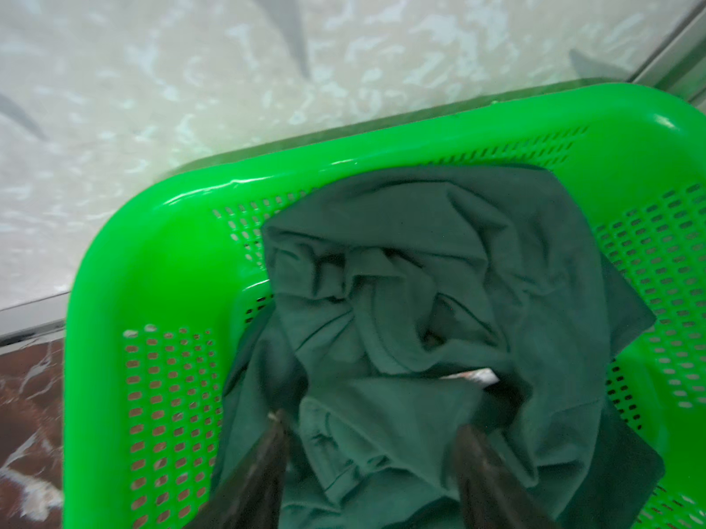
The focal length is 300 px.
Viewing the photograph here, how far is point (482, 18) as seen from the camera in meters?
0.142

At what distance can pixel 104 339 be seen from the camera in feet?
0.480

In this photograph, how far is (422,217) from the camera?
0.173 m

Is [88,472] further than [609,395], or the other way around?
[609,395]

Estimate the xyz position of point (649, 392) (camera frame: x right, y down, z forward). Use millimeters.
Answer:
(223, 90, 212)

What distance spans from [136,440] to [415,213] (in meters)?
0.176

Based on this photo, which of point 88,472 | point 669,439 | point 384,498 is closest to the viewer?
point 88,472

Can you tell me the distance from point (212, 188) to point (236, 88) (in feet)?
0.161

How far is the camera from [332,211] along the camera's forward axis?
17.1 centimetres

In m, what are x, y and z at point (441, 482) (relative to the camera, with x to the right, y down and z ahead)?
(0.041, 0.093, 0.133)

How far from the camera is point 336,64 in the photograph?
14.6 cm

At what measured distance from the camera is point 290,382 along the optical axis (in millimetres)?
195

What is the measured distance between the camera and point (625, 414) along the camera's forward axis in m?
0.212

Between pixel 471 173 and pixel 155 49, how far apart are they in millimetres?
163

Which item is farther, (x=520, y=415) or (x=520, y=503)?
(x=520, y=415)

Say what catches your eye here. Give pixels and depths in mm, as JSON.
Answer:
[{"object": "crumpled dark green t-shirt", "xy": [436, 283], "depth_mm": 178}]

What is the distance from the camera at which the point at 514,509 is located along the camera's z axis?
0.059m

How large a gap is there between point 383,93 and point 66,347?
7.76 inches
